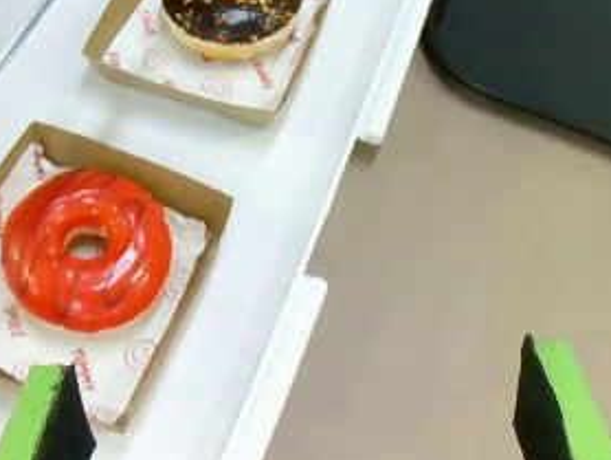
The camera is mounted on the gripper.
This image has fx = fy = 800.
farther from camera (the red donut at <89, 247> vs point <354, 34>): Point <354, 34>.
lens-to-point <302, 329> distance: 0.415 m.
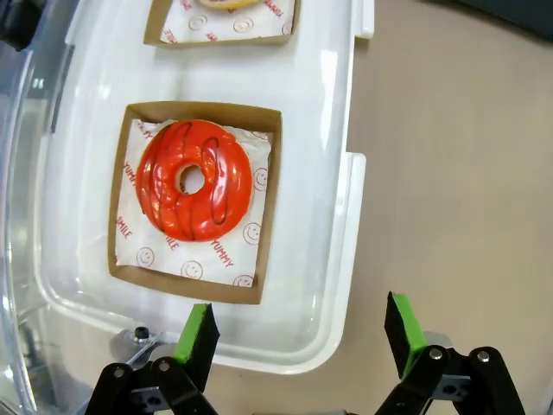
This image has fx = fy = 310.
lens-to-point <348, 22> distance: 0.230 m.
